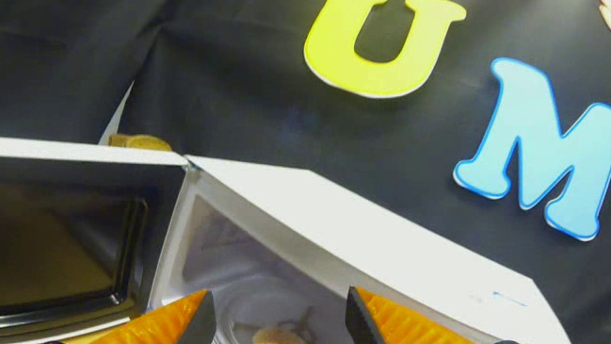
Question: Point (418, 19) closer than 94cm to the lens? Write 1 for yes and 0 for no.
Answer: 1

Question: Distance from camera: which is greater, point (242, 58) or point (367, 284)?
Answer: Point (242, 58).

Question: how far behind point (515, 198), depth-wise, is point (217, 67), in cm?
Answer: Roughly 26.2cm.

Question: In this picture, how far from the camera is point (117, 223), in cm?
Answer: Roughly 22.8cm.

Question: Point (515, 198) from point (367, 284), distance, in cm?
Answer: Roughly 43.4cm.

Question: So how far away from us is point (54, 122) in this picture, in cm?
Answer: Roughly 67.7cm.

